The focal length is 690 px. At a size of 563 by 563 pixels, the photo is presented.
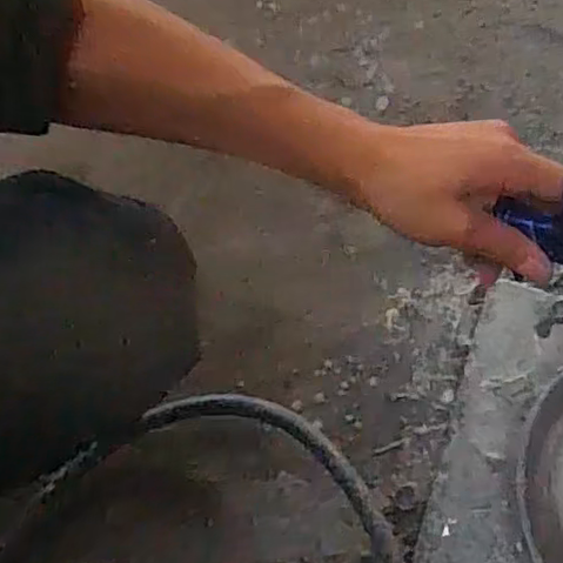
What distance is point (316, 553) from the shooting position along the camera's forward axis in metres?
0.57

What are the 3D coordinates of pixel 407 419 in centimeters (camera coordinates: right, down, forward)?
(10.9, 11.2, 58.4)

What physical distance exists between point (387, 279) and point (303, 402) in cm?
12.6

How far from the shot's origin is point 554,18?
66.7 cm

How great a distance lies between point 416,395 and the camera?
0.59 metres

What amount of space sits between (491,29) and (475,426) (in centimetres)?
42.1

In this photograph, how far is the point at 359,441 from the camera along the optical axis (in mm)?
589

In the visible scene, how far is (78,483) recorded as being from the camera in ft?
1.99

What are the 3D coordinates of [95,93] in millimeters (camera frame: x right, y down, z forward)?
(-82, -89, 340)

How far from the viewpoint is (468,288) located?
0.60 m

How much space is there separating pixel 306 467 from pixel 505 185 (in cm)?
33.1

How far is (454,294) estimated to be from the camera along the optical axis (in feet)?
1.99

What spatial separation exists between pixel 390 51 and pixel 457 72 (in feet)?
0.24

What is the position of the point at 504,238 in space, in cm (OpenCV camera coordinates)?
(11.6, -2.2, 34.1)

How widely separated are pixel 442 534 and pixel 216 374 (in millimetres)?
232

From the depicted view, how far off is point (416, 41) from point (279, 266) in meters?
0.28

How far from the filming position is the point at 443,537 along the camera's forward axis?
49.0cm

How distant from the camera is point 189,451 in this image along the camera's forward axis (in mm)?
606
